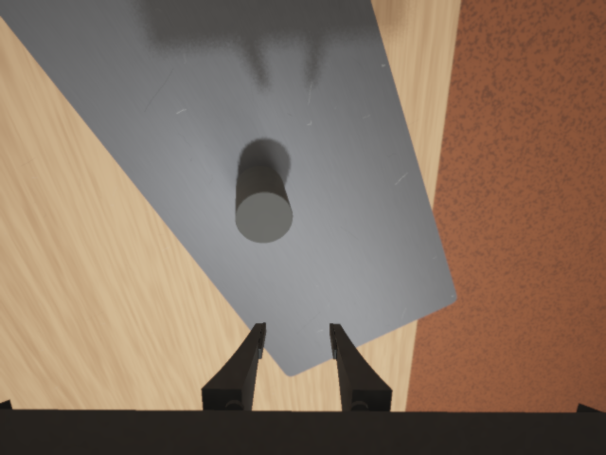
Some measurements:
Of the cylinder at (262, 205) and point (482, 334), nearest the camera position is the cylinder at (262, 205).
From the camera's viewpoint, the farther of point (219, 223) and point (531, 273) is point (531, 273).
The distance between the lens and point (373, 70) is 295 mm.
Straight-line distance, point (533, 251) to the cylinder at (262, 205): 1504 mm.
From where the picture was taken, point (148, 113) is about 283 mm away.
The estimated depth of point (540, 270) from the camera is 1462 mm.
